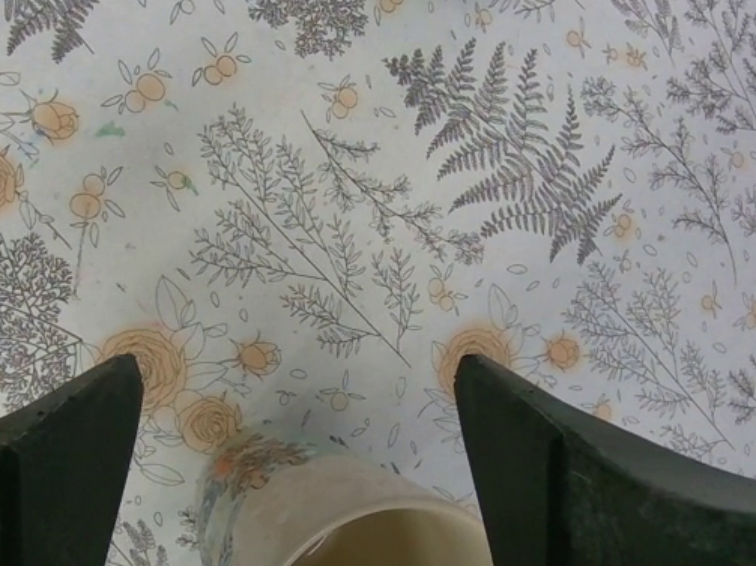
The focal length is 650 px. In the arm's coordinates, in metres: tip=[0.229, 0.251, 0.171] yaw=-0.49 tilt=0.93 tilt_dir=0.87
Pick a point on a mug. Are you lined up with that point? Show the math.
Mug: at (344, 559)
Where the gripper would land if lowered vertically: (209, 338)
Offset right in the picture ≈ 0.061 m
Offset up in the picture ≈ -0.104 m
Picture right, in the arm's axes = (cos(yaw), sin(yaw)) = (cos(-0.49), sin(-0.49)) = (0.882, -0.471)
Picture up, in the arm's axes = (-sin(yaw), cos(yaw)) = (0.471, 0.882)
Move = offset right × picture right + offset up × picture up = 0.061 × (0.882, -0.471) + (-0.104) × (0.471, 0.882) = (0.005, -0.120) m
Target = tip + move = (0.229, 0.251) + (0.005, -0.120) = (0.234, 0.131) m
Distance to move = √(0.005² + (-0.120)²) = 0.120 m
Lined up (within 0.02 m)? 0.120 ≥ 0.02, so no
